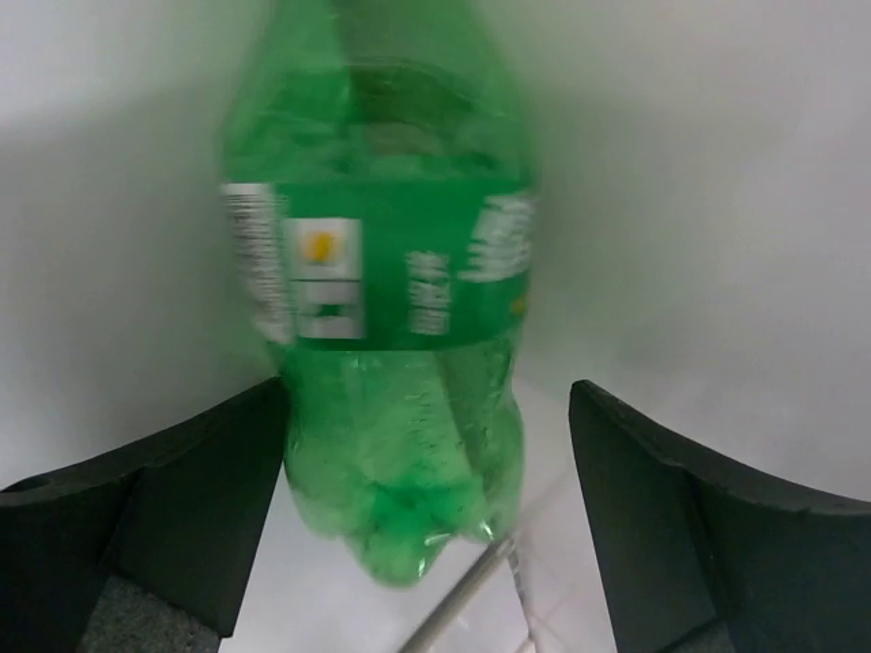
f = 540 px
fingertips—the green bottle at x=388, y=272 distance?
Approximately 2.1 inches.
